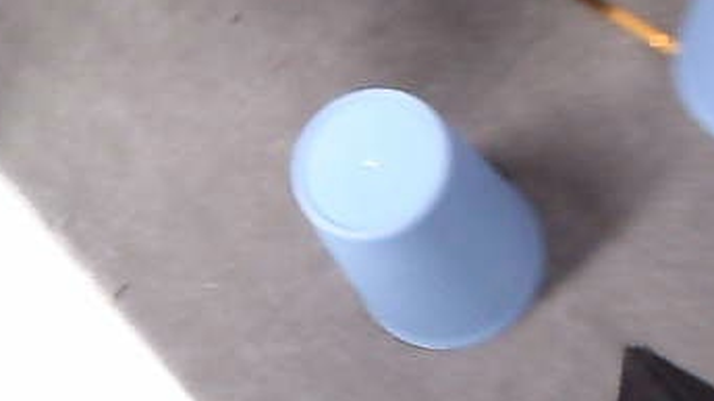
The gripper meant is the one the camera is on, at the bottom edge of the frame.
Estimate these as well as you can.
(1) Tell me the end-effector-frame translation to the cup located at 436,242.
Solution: Right 2.0 inches, down 2.8 inches, forward 7.2 inches
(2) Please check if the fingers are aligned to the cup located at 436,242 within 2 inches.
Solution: No
